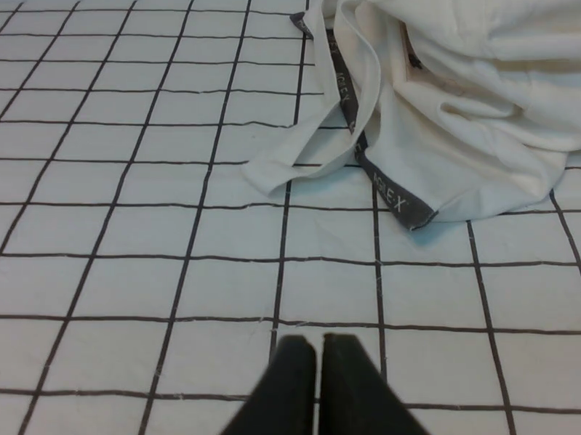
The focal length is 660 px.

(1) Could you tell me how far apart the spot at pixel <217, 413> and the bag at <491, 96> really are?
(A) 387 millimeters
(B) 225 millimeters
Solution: B
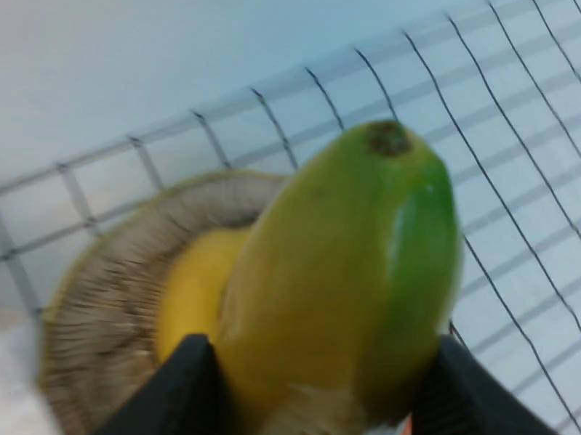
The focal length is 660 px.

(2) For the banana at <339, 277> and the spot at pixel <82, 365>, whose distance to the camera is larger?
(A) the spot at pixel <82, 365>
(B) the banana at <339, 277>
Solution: A
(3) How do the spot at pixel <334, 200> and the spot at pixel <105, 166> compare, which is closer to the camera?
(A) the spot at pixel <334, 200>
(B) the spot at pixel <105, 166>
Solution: A
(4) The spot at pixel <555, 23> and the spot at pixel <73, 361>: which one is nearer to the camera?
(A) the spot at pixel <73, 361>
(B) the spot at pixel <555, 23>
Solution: A
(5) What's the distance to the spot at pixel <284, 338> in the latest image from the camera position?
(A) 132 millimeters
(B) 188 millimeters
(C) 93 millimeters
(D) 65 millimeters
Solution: C
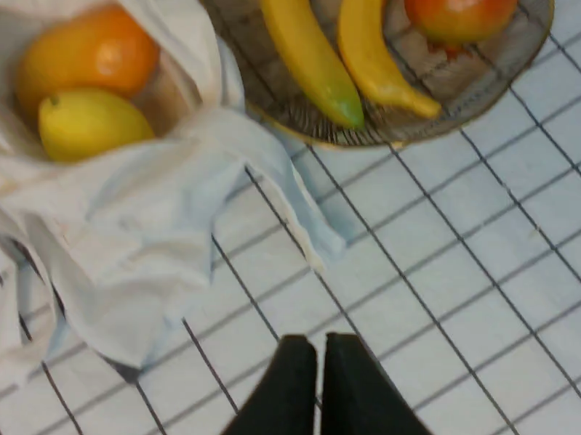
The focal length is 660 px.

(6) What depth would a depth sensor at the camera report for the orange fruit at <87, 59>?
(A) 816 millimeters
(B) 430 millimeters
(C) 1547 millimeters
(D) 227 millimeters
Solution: B
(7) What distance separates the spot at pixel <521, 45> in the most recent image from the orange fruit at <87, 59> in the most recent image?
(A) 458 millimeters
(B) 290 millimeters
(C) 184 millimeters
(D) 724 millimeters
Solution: B
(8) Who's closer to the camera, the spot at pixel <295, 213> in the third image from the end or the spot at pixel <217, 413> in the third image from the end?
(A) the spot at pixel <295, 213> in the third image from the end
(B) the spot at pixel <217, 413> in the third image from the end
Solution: B
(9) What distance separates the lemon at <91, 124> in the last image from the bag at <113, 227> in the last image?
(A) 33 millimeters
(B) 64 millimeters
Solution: B
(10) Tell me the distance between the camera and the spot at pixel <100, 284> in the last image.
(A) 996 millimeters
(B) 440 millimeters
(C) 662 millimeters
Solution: B
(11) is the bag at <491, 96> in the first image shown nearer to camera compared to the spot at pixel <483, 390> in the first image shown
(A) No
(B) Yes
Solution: A
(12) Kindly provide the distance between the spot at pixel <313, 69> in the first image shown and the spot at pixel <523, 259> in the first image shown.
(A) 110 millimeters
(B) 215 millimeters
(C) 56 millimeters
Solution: B
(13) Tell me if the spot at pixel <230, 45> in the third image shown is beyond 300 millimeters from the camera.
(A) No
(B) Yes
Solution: B
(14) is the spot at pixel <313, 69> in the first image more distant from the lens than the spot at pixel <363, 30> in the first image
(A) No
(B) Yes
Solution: B
